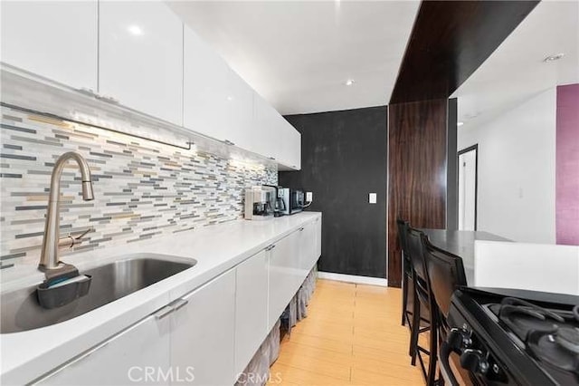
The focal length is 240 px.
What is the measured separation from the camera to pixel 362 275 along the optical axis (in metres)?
3.29

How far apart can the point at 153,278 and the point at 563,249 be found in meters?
1.93

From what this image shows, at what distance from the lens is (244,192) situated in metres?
2.62

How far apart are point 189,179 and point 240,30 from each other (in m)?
1.11

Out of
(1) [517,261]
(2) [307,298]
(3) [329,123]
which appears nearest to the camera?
(1) [517,261]

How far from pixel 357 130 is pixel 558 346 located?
3068 mm

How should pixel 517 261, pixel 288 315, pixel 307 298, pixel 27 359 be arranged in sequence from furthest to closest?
pixel 307 298 > pixel 288 315 > pixel 517 261 > pixel 27 359

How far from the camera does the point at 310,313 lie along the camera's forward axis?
2.47 meters

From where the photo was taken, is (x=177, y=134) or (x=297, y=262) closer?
(x=177, y=134)

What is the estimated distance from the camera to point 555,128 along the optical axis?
8.93ft

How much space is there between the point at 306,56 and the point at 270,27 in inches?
18.1

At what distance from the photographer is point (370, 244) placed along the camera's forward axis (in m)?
3.27

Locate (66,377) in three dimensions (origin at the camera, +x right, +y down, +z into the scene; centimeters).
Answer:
(-44, 36, 48)

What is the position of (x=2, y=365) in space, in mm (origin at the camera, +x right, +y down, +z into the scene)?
(-482, 289, 409)

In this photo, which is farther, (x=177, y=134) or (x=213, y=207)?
(x=213, y=207)

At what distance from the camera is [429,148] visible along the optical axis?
3.01 metres

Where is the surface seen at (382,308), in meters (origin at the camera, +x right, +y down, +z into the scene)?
(0.99, 1.23, 2.60)

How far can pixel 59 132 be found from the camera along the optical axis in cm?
101

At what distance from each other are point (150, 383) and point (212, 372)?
1.08 ft

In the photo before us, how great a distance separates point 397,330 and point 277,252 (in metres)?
1.45

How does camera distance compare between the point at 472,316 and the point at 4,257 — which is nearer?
the point at 472,316

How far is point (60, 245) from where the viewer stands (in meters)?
0.94

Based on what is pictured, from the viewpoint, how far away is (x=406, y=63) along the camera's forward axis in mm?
2006
